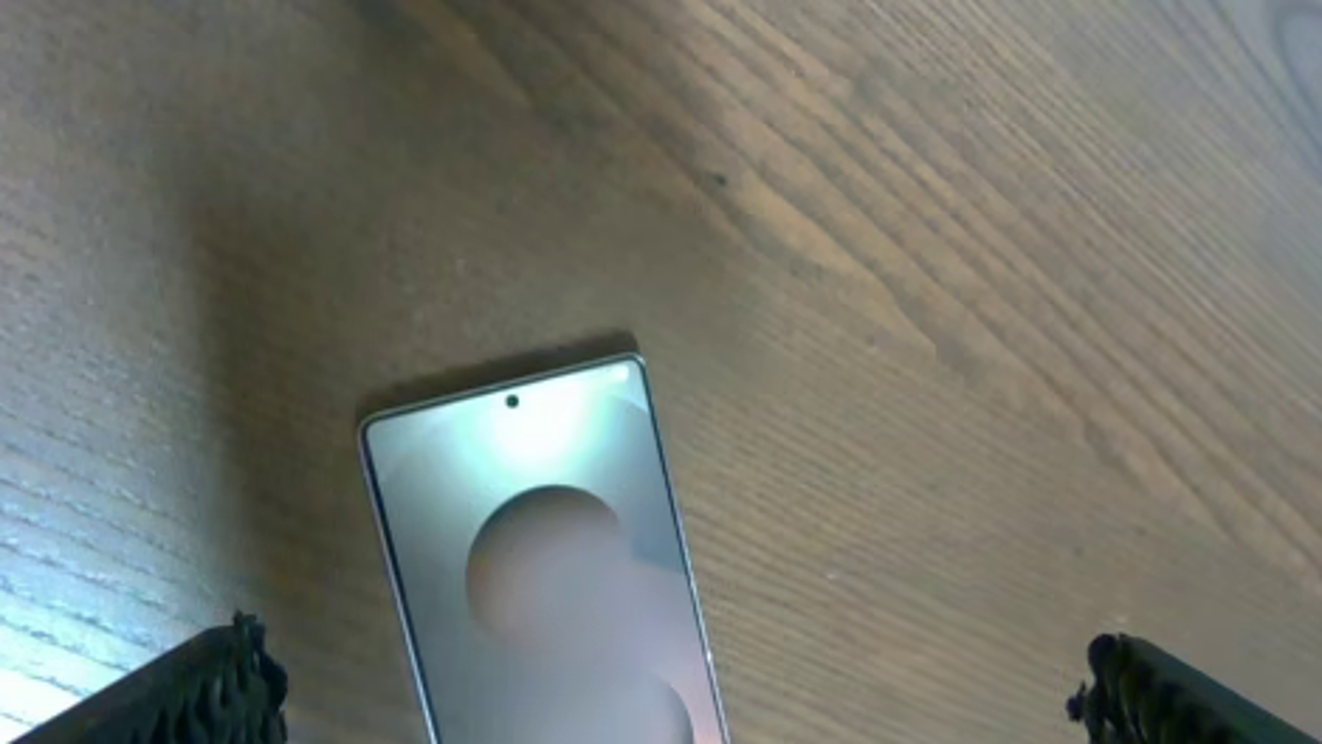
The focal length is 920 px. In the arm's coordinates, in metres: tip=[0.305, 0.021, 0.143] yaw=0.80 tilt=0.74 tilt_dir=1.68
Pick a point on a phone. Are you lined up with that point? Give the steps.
Phone: at (539, 573)
Going straight down, the gripper lands at: (393, 545)
Offset right in the image ≈ 0.037 m
Offset up in the image ≈ -0.010 m
Image right, in the arm's axes = (cos(yaw), sin(yaw)) = (cos(0.80), sin(0.80)) = (0.697, 0.717)
Image up, in the arm's axes = (-sin(yaw), cos(yaw)) = (-0.717, 0.697)
Move = offset right * image right + offset up * image up = 0.037 * (0.697, 0.717) + (-0.010) * (-0.717, 0.697) = (0.033, 0.020) m
Target = tip + move = (0.305, 0.021) + (0.033, 0.020) = (0.338, 0.041) m
Distance to move = sqrt(0.033^2 + 0.020^2) = 0.039 m
Lined up (within 0.02 m)? 0.039 >= 0.02, so no
